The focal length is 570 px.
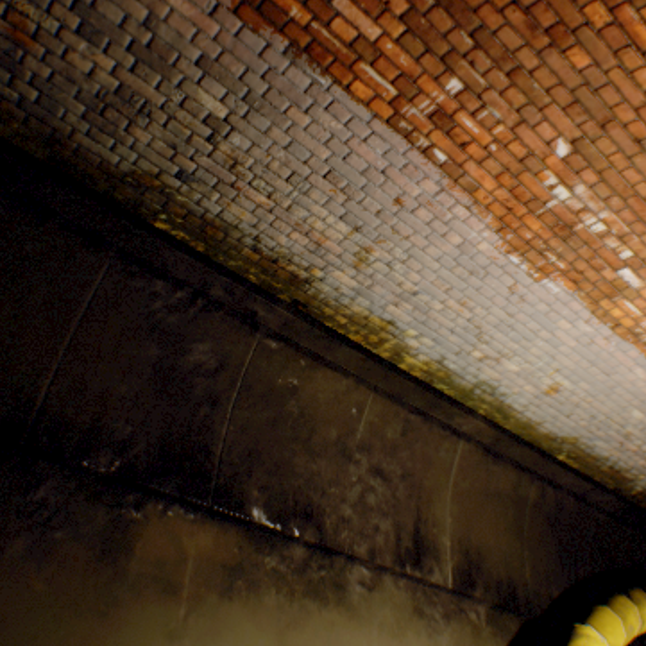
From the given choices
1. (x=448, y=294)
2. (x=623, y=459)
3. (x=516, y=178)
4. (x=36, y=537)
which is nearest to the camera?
(x=36, y=537)

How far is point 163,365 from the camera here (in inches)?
160

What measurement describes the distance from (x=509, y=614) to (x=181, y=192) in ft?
16.5

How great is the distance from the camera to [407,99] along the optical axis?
10.2 feet

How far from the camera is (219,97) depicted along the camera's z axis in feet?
10.4

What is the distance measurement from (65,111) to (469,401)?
14.0 ft

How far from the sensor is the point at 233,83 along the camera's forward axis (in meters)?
3.10

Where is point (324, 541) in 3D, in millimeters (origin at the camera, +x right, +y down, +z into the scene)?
(16, 1629, 4479)

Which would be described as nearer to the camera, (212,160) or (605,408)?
(212,160)

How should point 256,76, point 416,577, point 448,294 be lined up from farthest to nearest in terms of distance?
point 416,577, point 448,294, point 256,76

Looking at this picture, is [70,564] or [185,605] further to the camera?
[185,605]

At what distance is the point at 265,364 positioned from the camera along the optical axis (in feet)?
14.9

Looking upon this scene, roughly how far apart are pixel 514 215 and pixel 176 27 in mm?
2373

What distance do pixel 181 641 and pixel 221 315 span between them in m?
2.09

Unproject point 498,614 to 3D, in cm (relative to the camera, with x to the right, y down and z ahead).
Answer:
(167, 274, 567)

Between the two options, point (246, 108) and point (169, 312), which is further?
point (169, 312)

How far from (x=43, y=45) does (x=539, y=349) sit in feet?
14.0

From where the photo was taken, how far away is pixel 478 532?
5.77m

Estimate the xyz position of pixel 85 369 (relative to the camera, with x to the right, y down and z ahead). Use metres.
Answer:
(-1.52, 0.28, 3.71)

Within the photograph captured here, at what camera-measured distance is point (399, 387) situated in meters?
5.27

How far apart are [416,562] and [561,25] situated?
166 inches

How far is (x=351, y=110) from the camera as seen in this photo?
10.5ft

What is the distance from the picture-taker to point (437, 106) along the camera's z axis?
3.14 metres
